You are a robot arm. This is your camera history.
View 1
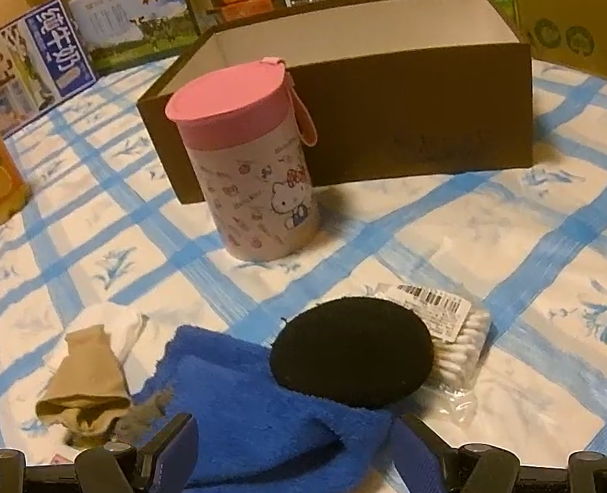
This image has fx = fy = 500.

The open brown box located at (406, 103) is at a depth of 38 cm.
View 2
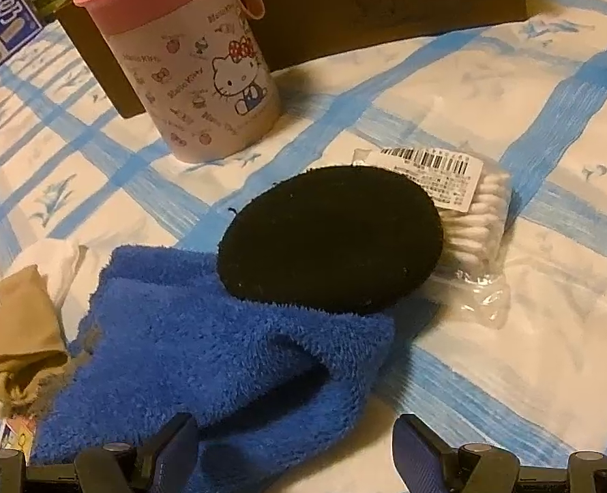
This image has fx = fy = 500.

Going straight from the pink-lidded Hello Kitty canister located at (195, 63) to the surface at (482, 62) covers 17 cm.
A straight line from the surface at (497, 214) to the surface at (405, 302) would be 5 cm long.
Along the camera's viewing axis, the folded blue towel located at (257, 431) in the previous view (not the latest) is 23 cm out.
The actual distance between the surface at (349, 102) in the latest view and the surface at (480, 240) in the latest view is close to 15 cm.
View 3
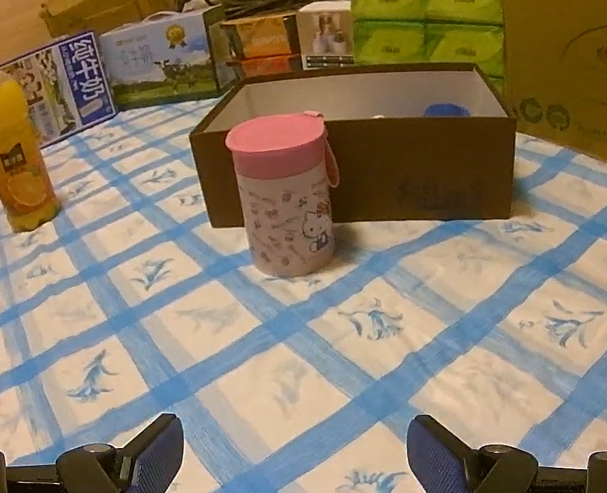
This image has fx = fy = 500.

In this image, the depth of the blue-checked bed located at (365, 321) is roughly 40 cm.
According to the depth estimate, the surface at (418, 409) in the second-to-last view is 17 cm from the camera.
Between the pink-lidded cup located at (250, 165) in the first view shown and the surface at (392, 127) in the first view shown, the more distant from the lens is the surface at (392, 127) in the first view shown.
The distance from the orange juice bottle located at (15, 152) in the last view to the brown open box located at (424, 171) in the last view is 53 cm.
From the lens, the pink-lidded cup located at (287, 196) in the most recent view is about 43 cm away.
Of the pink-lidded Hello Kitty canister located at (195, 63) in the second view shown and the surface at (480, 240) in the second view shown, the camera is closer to the surface at (480, 240) in the second view shown.
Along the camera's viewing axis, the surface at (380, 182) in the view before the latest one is 20 cm out.
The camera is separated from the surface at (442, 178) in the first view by 41 cm.
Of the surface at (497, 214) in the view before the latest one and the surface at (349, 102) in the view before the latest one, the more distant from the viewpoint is the surface at (349, 102) in the view before the latest one.
